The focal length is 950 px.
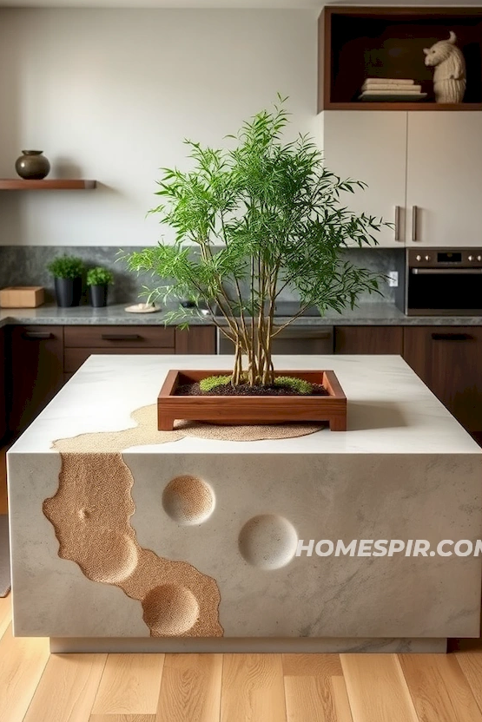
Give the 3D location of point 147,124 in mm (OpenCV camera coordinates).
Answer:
(-580, -1464, 5862)

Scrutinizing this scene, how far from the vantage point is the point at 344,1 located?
5.38m

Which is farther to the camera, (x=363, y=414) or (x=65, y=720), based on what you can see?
(x=363, y=414)

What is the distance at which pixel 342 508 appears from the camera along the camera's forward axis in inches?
113

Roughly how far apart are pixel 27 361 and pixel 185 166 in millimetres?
1551

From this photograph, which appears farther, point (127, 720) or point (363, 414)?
point (363, 414)

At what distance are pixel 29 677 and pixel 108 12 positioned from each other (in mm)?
4177

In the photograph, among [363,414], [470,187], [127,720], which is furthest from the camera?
[470,187]

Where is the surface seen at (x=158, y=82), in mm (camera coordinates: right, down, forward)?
(-508, -1712, 5827)

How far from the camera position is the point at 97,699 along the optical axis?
2780mm

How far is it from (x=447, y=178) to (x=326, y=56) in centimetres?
100

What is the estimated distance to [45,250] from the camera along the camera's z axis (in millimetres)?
6068

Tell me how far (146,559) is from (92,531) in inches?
7.3

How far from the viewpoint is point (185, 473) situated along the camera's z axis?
284cm

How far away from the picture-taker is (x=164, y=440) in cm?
296

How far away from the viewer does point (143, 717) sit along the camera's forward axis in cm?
269

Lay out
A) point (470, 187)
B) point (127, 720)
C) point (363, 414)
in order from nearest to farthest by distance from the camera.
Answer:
point (127, 720), point (363, 414), point (470, 187)

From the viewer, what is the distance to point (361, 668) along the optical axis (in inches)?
116

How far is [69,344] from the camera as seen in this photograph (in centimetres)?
553

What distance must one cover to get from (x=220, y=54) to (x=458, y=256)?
1.90 meters

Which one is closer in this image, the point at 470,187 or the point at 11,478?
the point at 11,478

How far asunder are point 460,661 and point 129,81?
13.5ft

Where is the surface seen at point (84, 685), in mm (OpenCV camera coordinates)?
(-469, 972, 2860)
